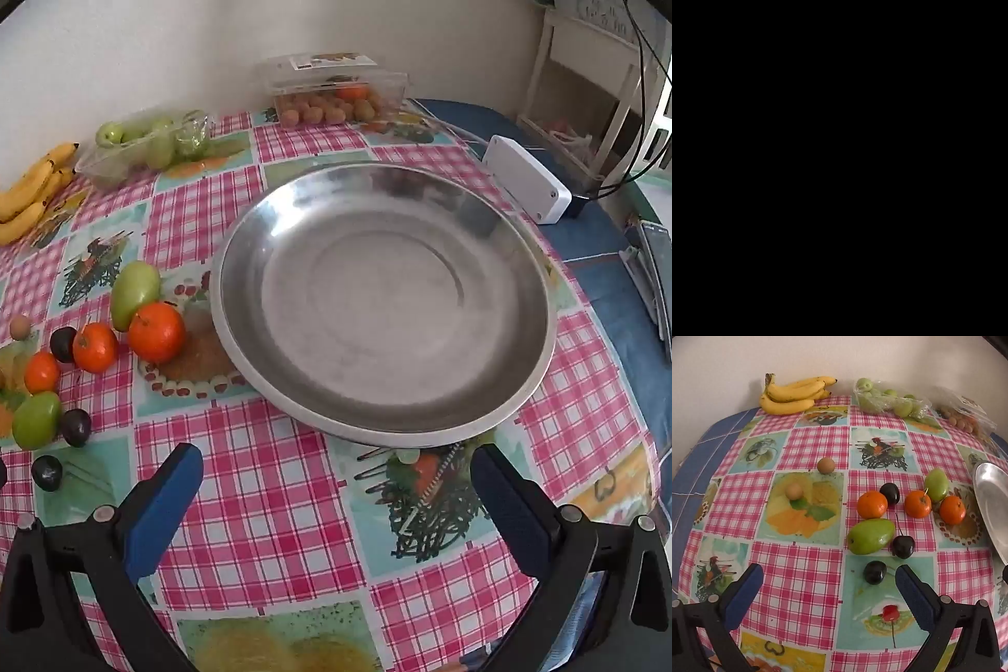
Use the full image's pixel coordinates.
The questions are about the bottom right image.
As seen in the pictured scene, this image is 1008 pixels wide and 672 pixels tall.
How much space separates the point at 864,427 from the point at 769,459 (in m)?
0.20

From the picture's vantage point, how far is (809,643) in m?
0.12

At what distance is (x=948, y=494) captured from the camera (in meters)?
0.22

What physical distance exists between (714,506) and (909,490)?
0.34 metres

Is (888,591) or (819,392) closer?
(888,591)

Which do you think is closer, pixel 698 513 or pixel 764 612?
pixel 764 612

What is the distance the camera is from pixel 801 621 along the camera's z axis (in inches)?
5.43

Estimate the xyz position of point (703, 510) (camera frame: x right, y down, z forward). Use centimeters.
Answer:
(-26.7, 0.5, 22.6)

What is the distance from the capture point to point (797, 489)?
0.686 ft

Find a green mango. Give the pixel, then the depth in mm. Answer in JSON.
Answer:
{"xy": [870, 540], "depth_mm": 157}

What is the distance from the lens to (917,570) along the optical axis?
164 millimetres

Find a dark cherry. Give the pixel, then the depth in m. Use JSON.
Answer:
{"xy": [874, 572], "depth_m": 0.148}

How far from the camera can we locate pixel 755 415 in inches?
15.65

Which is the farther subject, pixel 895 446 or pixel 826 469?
pixel 895 446

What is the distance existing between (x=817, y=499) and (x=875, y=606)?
0.520ft

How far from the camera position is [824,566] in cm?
17.3

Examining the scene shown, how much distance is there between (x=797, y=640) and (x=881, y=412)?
0.45m

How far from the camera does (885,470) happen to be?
0.24 meters

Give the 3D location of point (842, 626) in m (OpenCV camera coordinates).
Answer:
(0.005, 0.132, 0.135)
